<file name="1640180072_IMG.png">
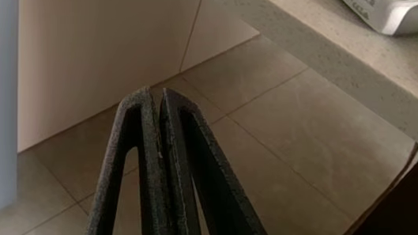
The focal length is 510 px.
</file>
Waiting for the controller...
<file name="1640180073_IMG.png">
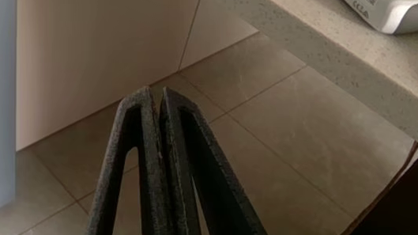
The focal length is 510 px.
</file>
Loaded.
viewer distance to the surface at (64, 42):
1.08 m.
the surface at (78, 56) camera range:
1.15 m.
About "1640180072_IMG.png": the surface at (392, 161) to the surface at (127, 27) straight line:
0.94 m.
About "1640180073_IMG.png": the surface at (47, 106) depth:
1.19 m.
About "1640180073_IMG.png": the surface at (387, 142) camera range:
1.73 m.
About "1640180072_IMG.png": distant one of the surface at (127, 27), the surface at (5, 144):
The surface at (127, 27).
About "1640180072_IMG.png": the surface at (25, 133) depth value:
1.20 m.
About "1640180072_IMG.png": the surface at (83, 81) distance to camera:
1.22 m.
